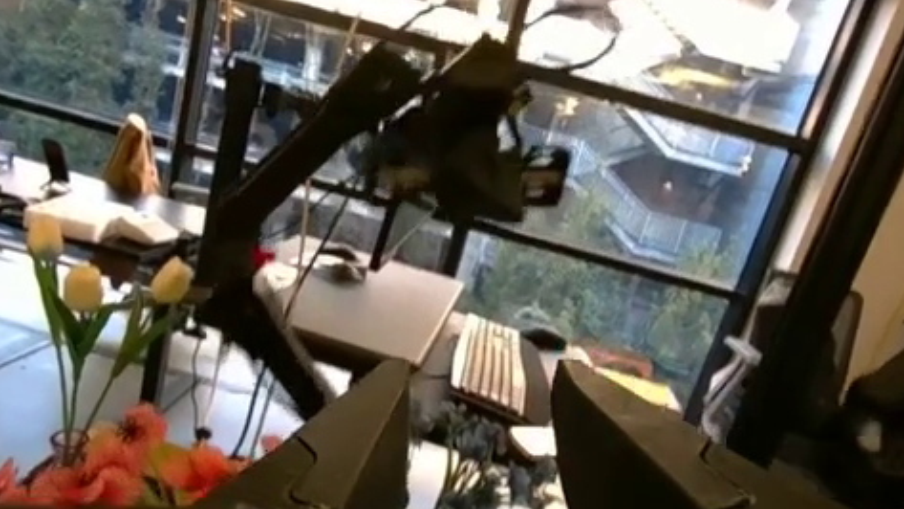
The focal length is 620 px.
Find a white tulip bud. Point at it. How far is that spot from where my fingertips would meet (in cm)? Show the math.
Where the fingertips would meet: at (483, 390), depth ~ 11.0 cm
White tulip bud: at (83, 284), depth ~ 53.2 cm
Forward = object depth - fingertip depth = 53.2 - 11.0 = 42.2 cm
Right of the fingertips ~ -30.7 cm
Down from the fingertips ~ -1.7 cm
Straight-line distance = sqrt(forward**2 + right**2 + down**2) = sqrt(42.2**2 + (-30.7)**2 + (-1.7)**2) = 52.2 cm
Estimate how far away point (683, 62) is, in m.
3.28
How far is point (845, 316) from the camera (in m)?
2.74
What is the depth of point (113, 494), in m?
0.23
